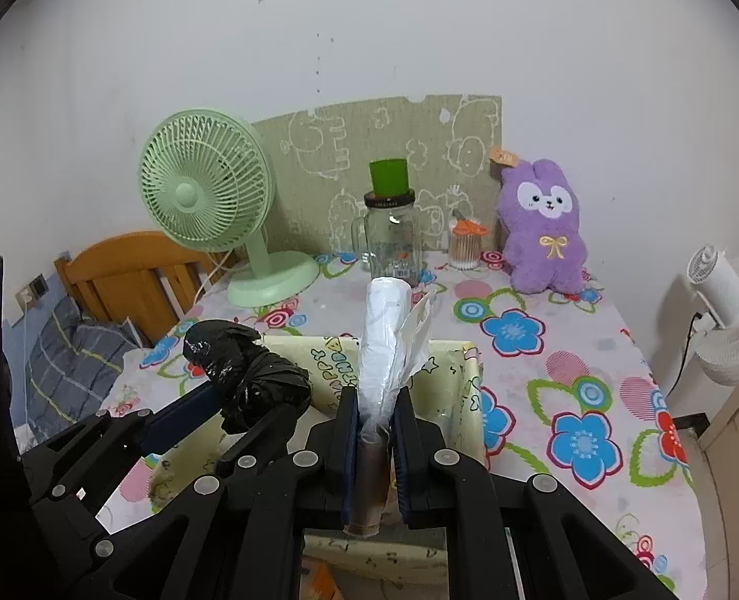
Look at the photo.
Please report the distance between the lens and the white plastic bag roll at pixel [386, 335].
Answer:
Roughly 0.110 m from the viewpoint.
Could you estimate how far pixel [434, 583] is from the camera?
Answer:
Depth: 0.145 m.
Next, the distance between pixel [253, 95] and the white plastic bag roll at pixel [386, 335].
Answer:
Roughly 0.583 m in a straight line.
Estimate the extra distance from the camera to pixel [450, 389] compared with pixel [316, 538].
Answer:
Approximately 0.120 m.
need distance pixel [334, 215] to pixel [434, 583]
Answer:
I'd say 0.576 m.
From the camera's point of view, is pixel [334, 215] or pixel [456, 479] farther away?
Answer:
That would be pixel [334, 215].
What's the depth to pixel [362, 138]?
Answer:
Maybe 0.500 m.
